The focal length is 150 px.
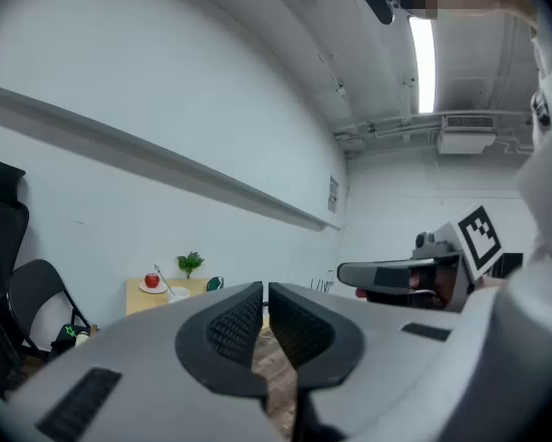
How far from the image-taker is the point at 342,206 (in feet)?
9.76

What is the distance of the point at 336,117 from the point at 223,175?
95.35 inches

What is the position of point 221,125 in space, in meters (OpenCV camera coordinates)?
(-0.380, -0.671, 0.898)

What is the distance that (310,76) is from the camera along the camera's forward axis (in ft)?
5.04

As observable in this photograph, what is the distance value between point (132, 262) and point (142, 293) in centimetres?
23.9

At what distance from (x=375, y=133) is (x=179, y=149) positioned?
3044mm

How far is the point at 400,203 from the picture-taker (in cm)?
245.8

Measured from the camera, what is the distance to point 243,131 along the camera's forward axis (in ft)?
3.44

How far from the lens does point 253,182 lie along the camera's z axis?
45.73 inches

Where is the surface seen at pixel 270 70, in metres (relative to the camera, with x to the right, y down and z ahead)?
(-0.036, -1.666, 1.228)

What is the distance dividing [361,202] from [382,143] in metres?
1.42

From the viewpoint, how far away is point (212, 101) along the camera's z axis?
0.82m

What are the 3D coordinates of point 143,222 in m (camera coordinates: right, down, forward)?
(-0.797, 0.024, 0.726)

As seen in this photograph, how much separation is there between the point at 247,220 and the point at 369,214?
8.466 feet

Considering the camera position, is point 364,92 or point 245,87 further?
point 364,92

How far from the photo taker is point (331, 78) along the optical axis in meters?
1.49

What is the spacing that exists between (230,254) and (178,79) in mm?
1349

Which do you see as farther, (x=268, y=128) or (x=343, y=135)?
(x=343, y=135)

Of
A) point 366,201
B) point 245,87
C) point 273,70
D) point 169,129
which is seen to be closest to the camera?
point 169,129

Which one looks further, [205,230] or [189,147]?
[205,230]

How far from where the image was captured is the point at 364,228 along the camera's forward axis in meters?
2.80

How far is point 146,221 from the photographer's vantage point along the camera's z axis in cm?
73.9

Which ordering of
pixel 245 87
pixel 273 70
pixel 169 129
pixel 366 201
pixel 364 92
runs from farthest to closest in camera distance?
pixel 366 201 > pixel 364 92 > pixel 273 70 > pixel 245 87 > pixel 169 129
